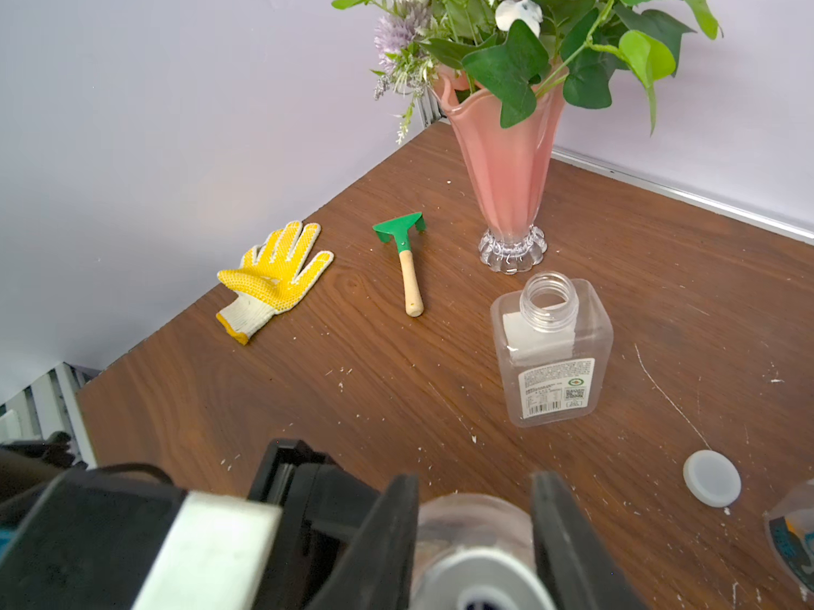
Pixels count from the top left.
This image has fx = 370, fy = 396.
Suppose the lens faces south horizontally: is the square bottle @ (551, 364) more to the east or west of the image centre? west
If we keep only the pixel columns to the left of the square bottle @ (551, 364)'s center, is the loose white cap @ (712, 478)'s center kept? no
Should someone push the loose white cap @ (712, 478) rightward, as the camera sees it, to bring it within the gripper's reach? no
